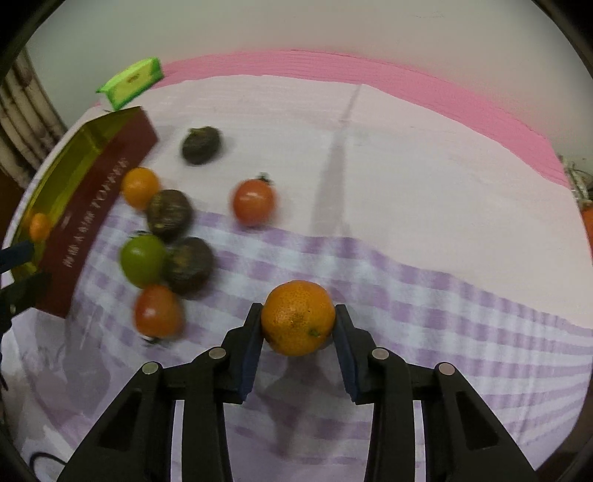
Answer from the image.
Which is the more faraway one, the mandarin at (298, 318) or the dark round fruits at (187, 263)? The dark round fruits.
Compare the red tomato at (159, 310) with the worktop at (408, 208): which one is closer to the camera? The red tomato.
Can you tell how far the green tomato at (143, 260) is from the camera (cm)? 11.7 cm.
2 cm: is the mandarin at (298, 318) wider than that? Yes.
